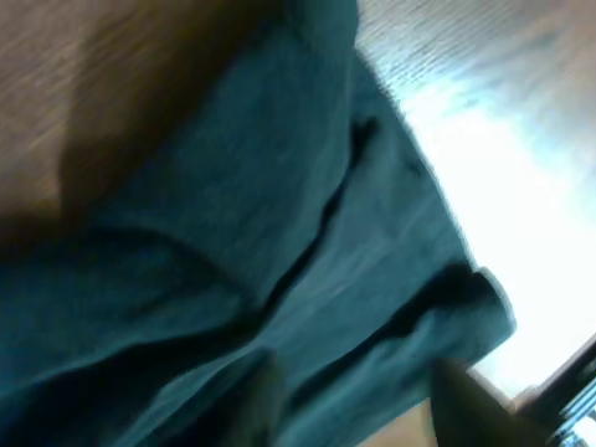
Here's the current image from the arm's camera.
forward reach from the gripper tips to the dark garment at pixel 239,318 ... 53 millimeters
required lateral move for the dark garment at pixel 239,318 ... left
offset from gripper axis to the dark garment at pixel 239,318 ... left 44 millimeters and down 27 millimeters
